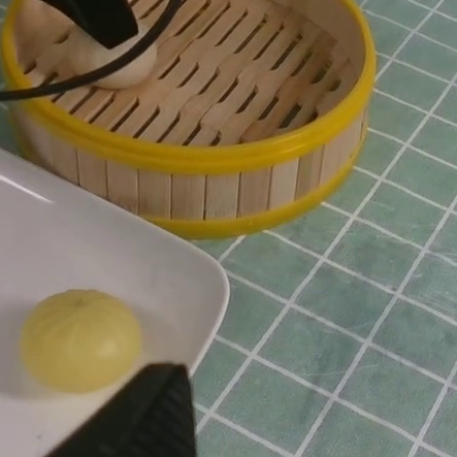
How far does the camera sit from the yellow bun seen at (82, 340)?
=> 0.437 m.
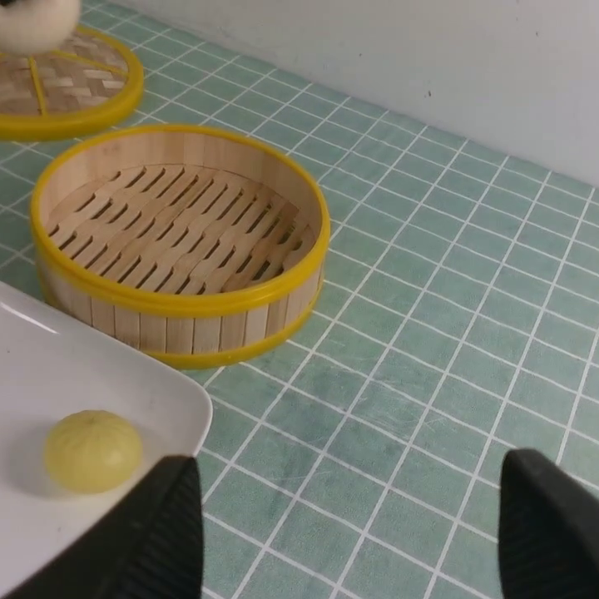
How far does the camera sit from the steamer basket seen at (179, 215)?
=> 0.635 m.
